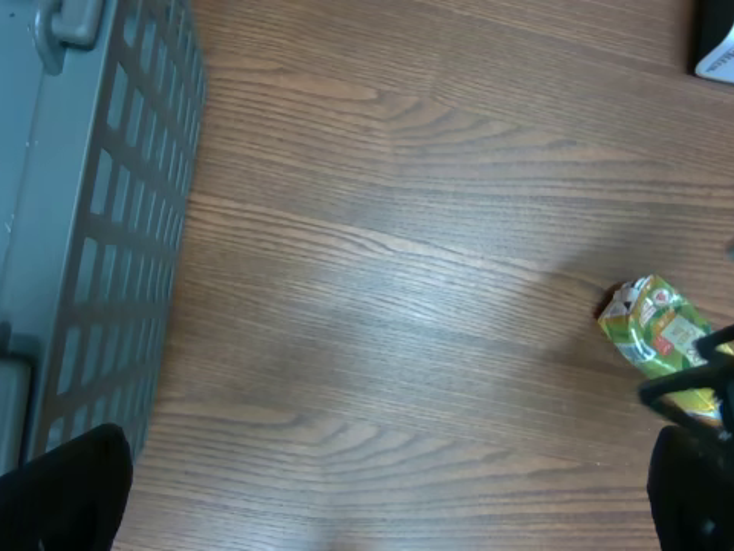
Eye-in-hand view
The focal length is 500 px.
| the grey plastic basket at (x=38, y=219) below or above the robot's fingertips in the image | above |
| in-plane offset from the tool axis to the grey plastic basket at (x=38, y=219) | 12cm to the left, 2cm up |
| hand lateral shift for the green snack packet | 22cm to the right |
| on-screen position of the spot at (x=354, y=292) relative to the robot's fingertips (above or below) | above |
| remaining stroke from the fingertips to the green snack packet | 28cm |
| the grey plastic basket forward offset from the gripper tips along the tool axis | 9cm |
